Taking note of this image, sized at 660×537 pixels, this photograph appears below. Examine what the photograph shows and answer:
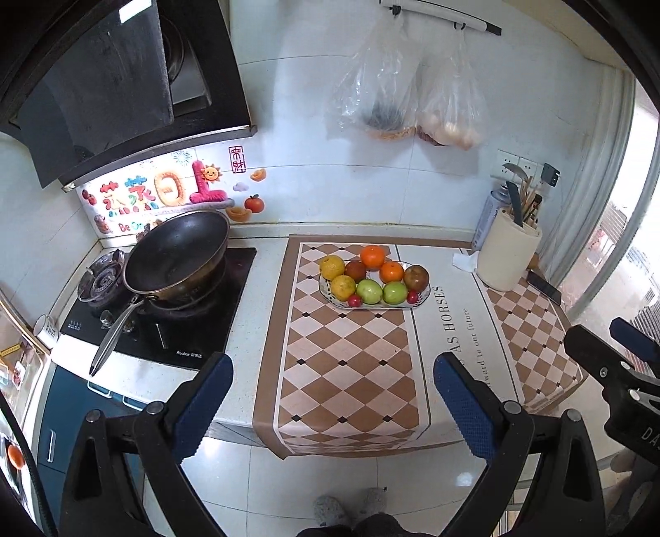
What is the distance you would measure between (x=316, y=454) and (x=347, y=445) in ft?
0.584

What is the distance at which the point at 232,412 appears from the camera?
0.415 m

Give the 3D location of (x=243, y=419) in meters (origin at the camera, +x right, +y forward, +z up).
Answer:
(-0.167, 0.408, -0.262)

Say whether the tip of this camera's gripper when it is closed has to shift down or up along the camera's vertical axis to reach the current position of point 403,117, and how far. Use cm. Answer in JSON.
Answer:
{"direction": "up", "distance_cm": 39.2}

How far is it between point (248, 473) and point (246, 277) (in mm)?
950

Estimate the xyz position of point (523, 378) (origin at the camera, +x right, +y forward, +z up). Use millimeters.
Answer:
(457, 441, -234)

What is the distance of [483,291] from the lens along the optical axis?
635mm

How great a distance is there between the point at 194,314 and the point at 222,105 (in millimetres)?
503

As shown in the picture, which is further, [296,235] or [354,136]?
[296,235]

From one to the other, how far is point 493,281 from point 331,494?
3.562ft

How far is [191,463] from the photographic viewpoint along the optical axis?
34.40 inches

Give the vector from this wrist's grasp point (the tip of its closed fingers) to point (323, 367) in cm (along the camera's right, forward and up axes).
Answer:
(-1.7, 36.3, -14.1)

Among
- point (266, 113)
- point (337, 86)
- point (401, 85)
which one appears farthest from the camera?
point (266, 113)

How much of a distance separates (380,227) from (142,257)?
71.4 centimetres

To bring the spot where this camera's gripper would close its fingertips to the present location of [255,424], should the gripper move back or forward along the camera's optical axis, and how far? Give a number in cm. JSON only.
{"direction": "forward", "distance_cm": 27.4}

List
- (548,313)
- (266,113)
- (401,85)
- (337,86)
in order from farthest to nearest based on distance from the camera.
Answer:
(548,313), (266,113), (337,86), (401,85)

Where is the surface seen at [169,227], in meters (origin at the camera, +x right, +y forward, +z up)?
(-0.476, 0.622, 0.155)

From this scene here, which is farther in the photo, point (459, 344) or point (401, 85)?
point (459, 344)

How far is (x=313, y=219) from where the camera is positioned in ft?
2.515

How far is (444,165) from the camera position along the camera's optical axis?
615 millimetres

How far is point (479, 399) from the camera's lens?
74 mm

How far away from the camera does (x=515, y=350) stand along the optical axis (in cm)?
49.6

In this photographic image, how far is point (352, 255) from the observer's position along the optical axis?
733 mm

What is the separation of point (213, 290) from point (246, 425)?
1.197 feet

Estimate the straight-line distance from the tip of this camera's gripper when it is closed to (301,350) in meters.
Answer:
0.409

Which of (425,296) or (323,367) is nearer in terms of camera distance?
(323,367)

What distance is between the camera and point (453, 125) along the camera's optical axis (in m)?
0.440
